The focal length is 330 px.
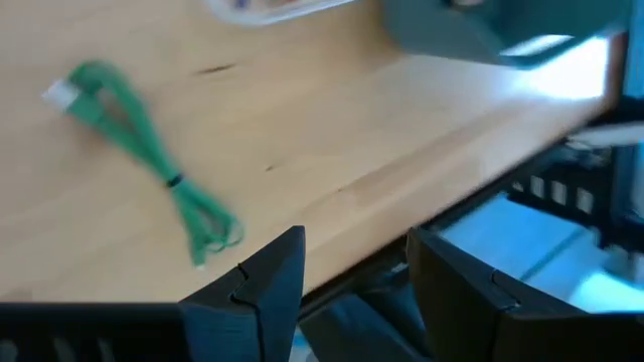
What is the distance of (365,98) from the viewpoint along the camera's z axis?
31.0cm

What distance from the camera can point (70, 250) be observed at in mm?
231

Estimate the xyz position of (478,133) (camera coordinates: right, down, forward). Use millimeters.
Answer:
(190, -63, 402)

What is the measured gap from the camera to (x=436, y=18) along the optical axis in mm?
252

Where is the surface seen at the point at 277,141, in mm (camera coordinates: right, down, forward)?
(-41, -37, 281)

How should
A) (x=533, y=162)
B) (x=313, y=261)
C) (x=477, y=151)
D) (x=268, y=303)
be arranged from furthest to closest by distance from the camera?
(x=533, y=162)
(x=477, y=151)
(x=313, y=261)
(x=268, y=303)

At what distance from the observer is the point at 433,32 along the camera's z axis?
0.262 meters

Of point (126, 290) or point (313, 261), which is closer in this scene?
point (126, 290)

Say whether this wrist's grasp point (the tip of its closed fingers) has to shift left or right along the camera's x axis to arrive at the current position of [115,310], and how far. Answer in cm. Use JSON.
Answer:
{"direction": "left", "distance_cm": 3.3}

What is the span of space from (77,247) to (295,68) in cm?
21.3

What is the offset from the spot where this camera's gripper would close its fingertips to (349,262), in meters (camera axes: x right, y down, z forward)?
(0.017, 0.068, 0.253)

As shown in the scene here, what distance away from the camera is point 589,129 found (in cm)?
49.4

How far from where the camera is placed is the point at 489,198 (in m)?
0.441

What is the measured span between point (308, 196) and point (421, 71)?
0.564 ft

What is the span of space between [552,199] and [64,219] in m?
0.762

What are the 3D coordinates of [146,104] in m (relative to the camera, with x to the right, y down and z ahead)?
(-0.125, -0.056, 0.227)

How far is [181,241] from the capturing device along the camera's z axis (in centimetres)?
26.7

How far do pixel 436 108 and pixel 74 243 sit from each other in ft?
1.148

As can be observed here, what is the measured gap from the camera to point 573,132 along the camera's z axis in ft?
1.650

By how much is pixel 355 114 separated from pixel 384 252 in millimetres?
167

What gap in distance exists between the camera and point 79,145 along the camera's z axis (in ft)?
0.708

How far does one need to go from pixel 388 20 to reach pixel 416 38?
0.112 ft

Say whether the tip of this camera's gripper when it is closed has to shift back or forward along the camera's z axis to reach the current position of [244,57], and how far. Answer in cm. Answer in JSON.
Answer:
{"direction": "forward", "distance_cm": 13.9}

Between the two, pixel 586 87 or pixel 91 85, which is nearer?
pixel 91 85

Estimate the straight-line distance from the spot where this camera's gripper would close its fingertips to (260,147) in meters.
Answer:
0.185

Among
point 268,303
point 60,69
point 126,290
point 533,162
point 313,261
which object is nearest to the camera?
point 268,303

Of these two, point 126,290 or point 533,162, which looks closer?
point 126,290
